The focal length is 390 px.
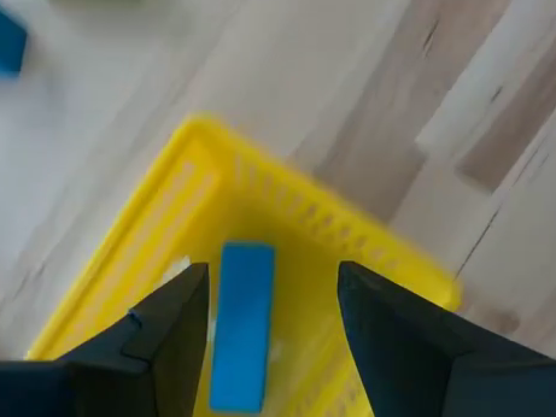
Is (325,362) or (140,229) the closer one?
(140,229)

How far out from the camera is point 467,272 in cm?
19.1

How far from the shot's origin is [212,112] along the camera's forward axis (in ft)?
0.645

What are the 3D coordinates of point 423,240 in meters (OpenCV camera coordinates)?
(0.069, 0.015, 0.192)

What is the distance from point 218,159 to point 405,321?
10.8cm

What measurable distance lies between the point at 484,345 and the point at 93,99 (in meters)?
0.203

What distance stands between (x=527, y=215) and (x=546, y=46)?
3.16 inches

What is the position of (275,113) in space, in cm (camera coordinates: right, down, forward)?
(-0.2, -4.7, 19.6)

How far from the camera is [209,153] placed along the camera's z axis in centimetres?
16.0

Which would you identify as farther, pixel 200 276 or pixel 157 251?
pixel 157 251

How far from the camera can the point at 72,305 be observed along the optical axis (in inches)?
5.40

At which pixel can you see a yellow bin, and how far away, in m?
(156, 235), 0.168 m

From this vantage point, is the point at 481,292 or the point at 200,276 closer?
the point at 200,276

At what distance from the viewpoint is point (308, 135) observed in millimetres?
195

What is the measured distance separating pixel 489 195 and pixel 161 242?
15.6cm

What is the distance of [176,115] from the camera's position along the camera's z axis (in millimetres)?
197

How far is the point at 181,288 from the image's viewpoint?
0.085m

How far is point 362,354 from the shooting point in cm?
9.2
